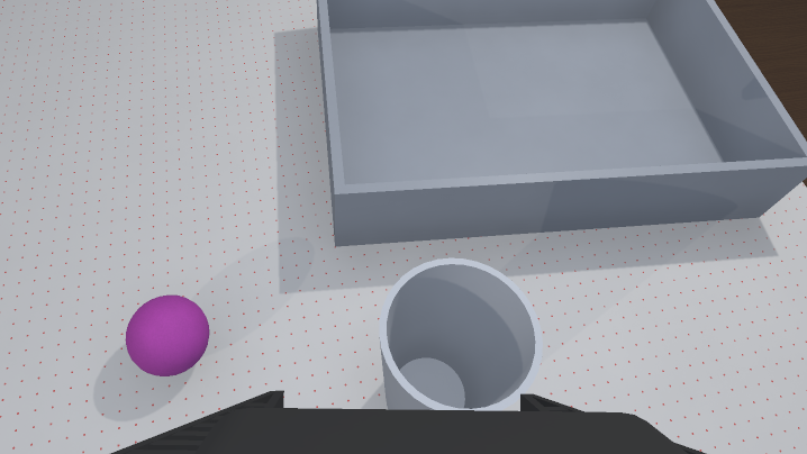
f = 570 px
vertical fingertip jog to the bin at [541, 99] in wrist frame ... 13.1 centimetres up
offset from gripper axis to the surface at [623, 50] ... 20.4 centimetres to the right, then 17.8 centimetres up
lateral correction for the cup ... right
end-effector offset to the surface at [708, 190] ... 20.3 centimetres to the right, then 5.9 centimetres up, then 20.5 centimetres forward
end effector approach distance the cup ... 14.9 centimetres
side shift to align with the ball ... 11.0 centimetres to the left
the bin left or right of hand ... right
